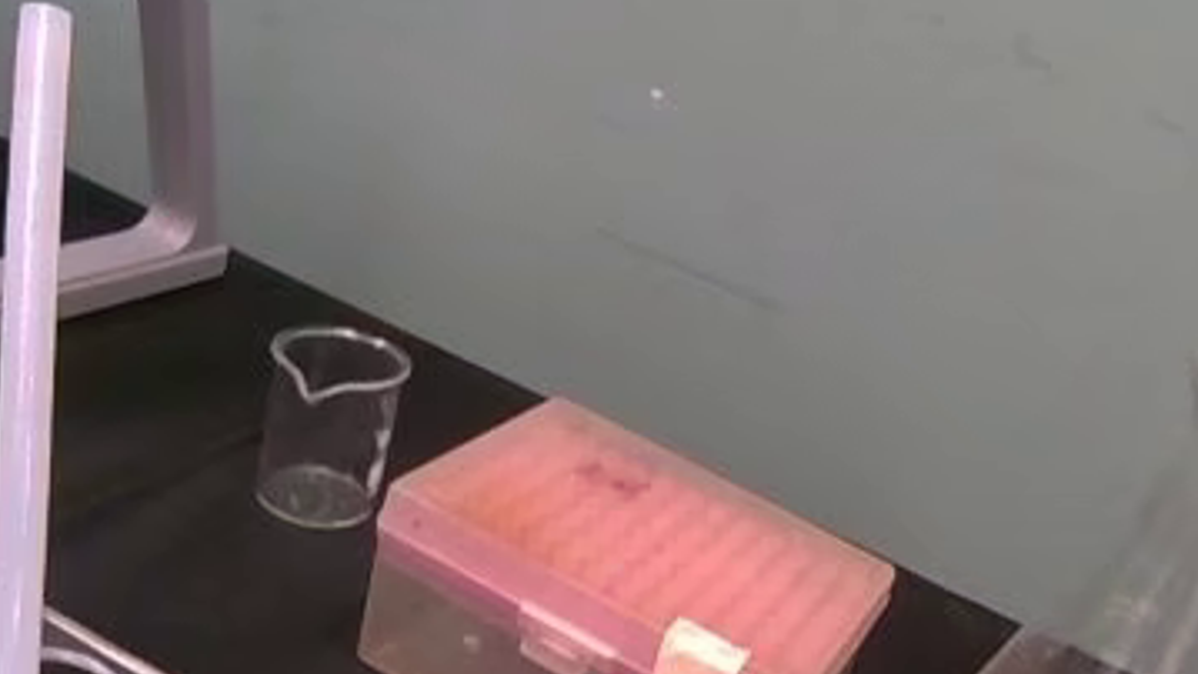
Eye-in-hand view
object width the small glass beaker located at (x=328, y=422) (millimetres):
36
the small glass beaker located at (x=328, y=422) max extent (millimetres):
60
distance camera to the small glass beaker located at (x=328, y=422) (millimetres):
371
